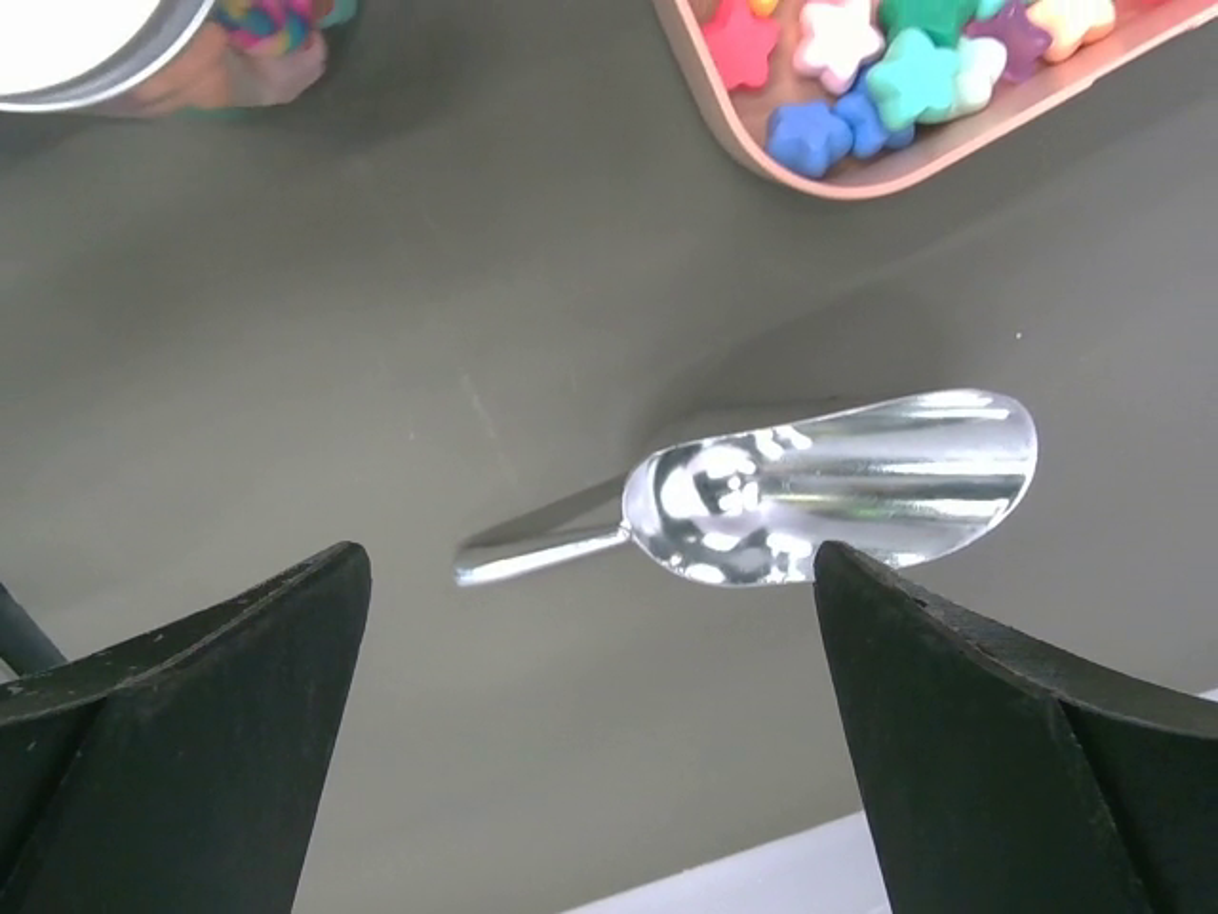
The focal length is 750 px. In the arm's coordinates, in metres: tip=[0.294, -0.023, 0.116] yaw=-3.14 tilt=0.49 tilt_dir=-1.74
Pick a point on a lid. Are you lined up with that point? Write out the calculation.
Lid: pixel (69, 52)
Going straight down, the gripper lands at: (565, 403)
Offset right in the picture ≈ -0.081 m
Offset up in the picture ≈ 0.090 m
Picture right, in the arm's axes = (cos(yaw), sin(yaw)) = (cos(-3.14), sin(-3.14)) = (-1.000, -0.002)
Picture up, in the arm's axes = (-sin(yaw), cos(yaw)) = (0.002, -1.000)
Move = offset right · picture right + offset up · picture up = -0.081 · (-1.000, -0.002) + 0.090 · (0.002, -1.000) = (0.081, -0.090) m
New position = tip + move = (0.294, -0.023) + (0.081, -0.090) = (0.375, -0.113) m
Distance to move = √(0.081² + (-0.090)²) = 0.121 m
Lined up (within 0.02 m)? 0.121 ≥ 0.02, so no
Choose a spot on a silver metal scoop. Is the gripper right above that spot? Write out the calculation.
Silver metal scoop: pixel (906, 476)
Going straight down, the gripper lands at: (565, 403)
Offset right in the picture ≈ 0.092 m
Offset up in the picture ≈ -0.005 m
Picture right, in the arm's axes = (cos(yaw), sin(yaw)) = (cos(-3.14), sin(-3.14)) = (-1.000, -0.002)
Picture up, in the arm's axes = (-sin(yaw), cos(yaw)) = (0.002, -1.000)
Move = offset right · picture right + offset up · picture up = 0.092 · (-1.000, -0.002) + (-0.005) · (0.002, -1.000) = (-0.092, 0.005) m
New position = tip + move = (0.294, -0.023) + (-0.092, 0.005) = (0.202, -0.018) m
Distance to move = √((-0.092)² + 0.005²) = 0.092 m
Lined up (within 0.02 m)? 0.092 ≥ 0.02, so no
